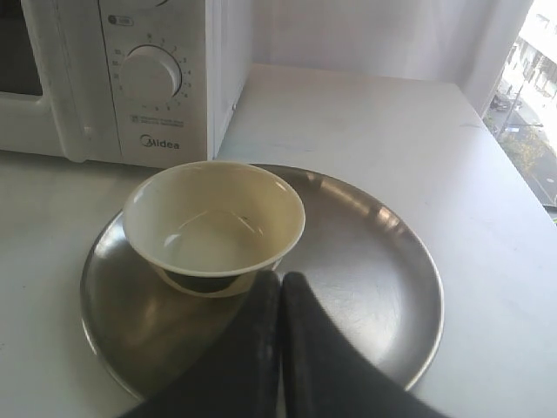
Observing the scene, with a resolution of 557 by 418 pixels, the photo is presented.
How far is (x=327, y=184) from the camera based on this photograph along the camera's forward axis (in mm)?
428

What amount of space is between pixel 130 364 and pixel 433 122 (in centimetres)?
49.8

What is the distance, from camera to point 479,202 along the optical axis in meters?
0.45

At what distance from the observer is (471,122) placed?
0.61 m

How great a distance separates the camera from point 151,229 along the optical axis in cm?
33.3

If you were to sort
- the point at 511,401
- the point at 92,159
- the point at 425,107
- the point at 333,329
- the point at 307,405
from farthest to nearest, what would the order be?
the point at 425,107, the point at 92,159, the point at 511,401, the point at 333,329, the point at 307,405

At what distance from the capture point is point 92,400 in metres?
0.26

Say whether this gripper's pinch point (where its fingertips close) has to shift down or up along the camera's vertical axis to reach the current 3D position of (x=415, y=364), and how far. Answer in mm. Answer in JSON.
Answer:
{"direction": "down", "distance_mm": 80}

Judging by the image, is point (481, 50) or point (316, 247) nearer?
point (316, 247)

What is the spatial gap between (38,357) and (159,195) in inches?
5.32

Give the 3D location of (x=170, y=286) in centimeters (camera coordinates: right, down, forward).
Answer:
(-8.0, 7.1, 32.1)

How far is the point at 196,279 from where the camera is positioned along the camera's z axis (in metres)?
0.27

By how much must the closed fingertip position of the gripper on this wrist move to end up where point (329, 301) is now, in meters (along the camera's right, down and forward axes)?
(0.040, 0.051, 0.203)

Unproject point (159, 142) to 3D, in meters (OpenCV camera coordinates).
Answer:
(-0.108, -0.045, 0.395)

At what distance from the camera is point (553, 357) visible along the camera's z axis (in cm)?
30.4

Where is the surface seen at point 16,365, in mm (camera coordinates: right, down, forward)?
(-164, 109, 271)

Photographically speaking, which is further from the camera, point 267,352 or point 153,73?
point 153,73

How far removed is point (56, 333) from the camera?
11.45 inches

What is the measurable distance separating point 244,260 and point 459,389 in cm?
17.4

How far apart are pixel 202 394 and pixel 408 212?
1.290 ft

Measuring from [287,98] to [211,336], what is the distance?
0.42 meters

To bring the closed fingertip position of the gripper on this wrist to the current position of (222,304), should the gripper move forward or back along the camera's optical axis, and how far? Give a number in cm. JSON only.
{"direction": "forward", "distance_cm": 19.3}

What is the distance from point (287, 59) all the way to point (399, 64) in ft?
0.62

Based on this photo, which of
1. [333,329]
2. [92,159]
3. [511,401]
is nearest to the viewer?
[333,329]

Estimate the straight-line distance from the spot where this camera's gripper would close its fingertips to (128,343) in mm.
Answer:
198

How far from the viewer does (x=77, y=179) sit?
430mm

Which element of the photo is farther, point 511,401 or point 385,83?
point 385,83
